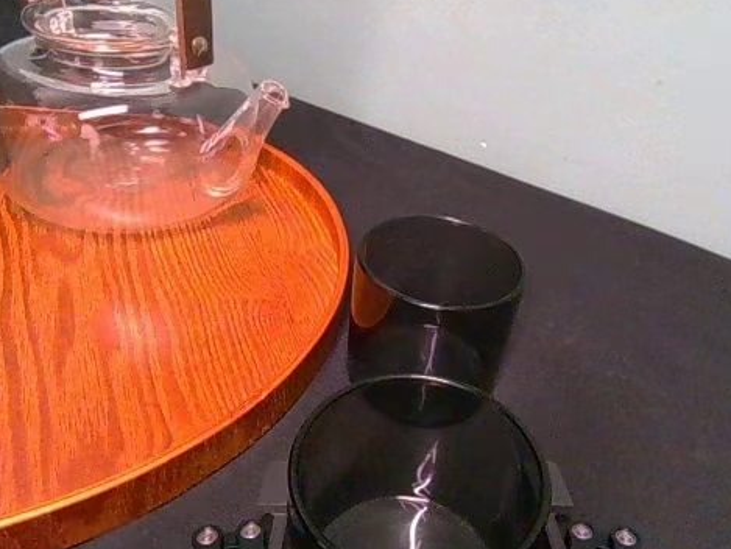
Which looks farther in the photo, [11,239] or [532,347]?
[11,239]

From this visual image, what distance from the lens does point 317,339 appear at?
0.835 feet

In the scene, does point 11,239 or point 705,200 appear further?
point 705,200

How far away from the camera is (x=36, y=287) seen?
0.288 metres

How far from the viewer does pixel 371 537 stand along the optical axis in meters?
0.183

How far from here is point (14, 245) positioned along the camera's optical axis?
315 mm

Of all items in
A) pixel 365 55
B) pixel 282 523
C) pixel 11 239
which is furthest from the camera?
pixel 365 55

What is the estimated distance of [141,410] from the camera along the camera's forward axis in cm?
23.2

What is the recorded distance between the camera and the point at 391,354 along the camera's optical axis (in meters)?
0.227

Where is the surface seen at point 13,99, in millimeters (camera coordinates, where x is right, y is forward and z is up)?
(-166, 298, 83)

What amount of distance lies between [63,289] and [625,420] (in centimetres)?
25.8

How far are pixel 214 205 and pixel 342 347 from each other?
0.111 meters

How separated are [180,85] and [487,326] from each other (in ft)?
0.627

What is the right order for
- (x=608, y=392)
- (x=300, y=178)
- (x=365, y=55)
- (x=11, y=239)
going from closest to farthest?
1. (x=608, y=392)
2. (x=11, y=239)
3. (x=300, y=178)
4. (x=365, y=55)

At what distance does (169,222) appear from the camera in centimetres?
31.9

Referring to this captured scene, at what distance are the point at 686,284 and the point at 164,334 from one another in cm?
28.4

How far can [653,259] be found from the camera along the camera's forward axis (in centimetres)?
36.6

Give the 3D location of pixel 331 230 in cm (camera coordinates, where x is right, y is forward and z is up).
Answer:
(-1.9, 34.3, 2.4)

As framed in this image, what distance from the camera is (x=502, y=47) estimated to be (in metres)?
0.422

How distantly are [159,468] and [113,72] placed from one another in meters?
0.194

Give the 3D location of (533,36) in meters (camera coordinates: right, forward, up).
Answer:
(0.112, 0.407, 0.157)

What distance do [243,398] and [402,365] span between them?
0.212 ft
